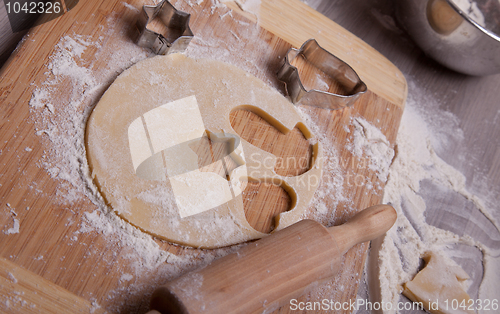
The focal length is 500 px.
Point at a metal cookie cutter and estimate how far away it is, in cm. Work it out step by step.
Pixel: (327, 69)
Endpoints: (284, 62), (360, 94)
Size in pixels = sqrt((360 - 284)**2 + (94 - 62)**2) = 82 px
True size ~ 7.0 cm
Distance = focal length * true size / size in pixels = 500 * 7.0 / 82 = 42.7 cm
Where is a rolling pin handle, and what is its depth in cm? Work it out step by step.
Pixel: (364, 226)
Endpoints: (335, 241), (395, 211)
Size in pixels = sqrt((395 - 335)**2 + (241 - 211)**2) = 67 px
True size ~ 5.0 cm
Distance = focal length * true size / size in pixels = 500 * 5.0 / 67 = 37.3 cm
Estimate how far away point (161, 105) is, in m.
0.37
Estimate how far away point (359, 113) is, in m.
0.43
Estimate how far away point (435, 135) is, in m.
0.49
